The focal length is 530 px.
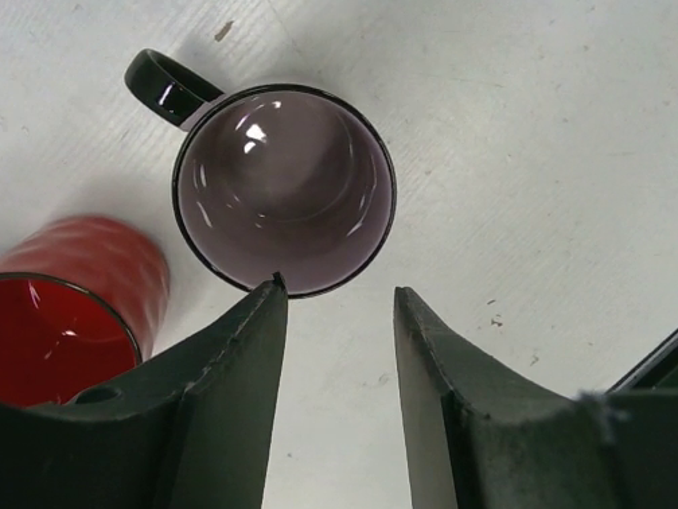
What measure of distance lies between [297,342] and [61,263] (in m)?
0.151

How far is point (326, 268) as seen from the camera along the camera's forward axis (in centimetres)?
23.6

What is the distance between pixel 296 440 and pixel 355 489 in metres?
0.064

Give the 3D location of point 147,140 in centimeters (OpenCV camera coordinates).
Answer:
(-10.1, -6.0, 28.0)

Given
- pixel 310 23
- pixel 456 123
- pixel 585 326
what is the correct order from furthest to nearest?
pixel 585 326 > pixel 456 123 > pixel 310 23

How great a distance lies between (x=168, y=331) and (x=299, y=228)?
0.108 meters

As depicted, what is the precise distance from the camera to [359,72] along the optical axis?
27.5cm

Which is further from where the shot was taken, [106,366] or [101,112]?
[106,366]

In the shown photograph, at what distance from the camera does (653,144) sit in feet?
0.996

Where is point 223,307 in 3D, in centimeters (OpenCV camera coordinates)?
(-6.9, 3.2, 32.3)

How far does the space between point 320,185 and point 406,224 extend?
5.8 cm

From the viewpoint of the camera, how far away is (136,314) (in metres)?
0.239

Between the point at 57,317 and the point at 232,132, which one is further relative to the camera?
the point at 57,317

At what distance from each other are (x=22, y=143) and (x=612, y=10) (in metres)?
0.320

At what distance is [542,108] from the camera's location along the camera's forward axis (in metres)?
0.290

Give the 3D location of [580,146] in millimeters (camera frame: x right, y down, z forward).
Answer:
(141, -63, 300)

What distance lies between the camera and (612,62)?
28.3 cm

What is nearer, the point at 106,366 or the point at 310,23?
the point at 310,23

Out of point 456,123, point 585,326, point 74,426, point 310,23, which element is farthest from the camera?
point 585,326

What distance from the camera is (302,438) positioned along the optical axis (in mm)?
365

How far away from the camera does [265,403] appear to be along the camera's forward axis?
0.123 m

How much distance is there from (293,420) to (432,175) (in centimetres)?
18.6

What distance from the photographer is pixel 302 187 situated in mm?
291
